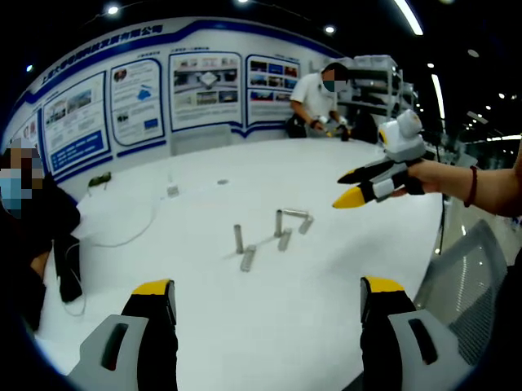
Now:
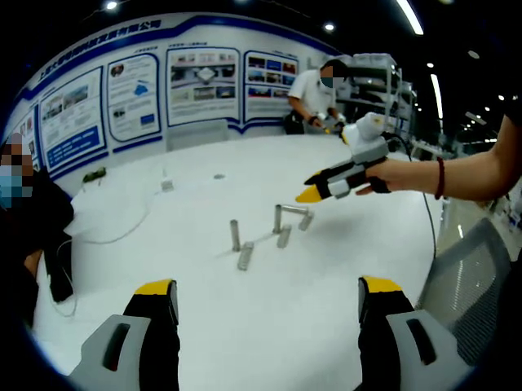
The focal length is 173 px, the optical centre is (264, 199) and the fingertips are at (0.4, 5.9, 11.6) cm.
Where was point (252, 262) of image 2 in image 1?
[254, 264]
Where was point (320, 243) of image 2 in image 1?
[321, 245]
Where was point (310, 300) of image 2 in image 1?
[309, 300]
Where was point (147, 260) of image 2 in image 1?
[153, 262]
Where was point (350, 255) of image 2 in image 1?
[349, 257]
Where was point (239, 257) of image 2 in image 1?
[242, 259]
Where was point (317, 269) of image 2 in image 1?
[318, 271]
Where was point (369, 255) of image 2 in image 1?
[368, 257]
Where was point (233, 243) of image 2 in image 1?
[237, 247]
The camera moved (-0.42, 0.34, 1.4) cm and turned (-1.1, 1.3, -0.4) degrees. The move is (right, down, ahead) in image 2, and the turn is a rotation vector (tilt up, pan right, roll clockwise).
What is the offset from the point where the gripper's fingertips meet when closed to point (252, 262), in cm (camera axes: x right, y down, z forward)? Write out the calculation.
In image 1: (254, 264)
Lens distortion: small
Corrected for the turn = (254, 264) rotated by (1.1, -1.3, 0.4) degrees = (250, 260)
Shift in x = 250 − 252 = -2 px, too small to triangulate
Estimated depth ≈ 26.0 cm
Right of the camera ≈ -2.0 cm
Down from the camera ≈ 10.0 cm
From the fingertips = (right, down, depth) − fingertips = (-2.0, 10.0, 26.0) − (0.4, 5.9, 11.6) = (-2.4, 4.1, 14.4) cm
Between the fingers? no
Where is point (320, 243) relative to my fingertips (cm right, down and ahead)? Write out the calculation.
In image 1: (321, 245)
Lens distortion: small
Corrected for the turn = (321, 245) rotated by (1.1, -1.3, 0.4) degrees = (316, 242)
Shift in x = 316 − 320 = -4 px, too small to triangulate
Estimated depth ≈ 29.8 cm
Right of the camera ≈ 10.3 cm
Down from the camera ≈ 8.0 cm
From the fingertips = (right, down, depth) − fingertips = (10.3, 8.0, 29.8) − (0.4, 5.9, 11.6) = (9.9, 2.1, 18.2) cm
Between the fingers? no
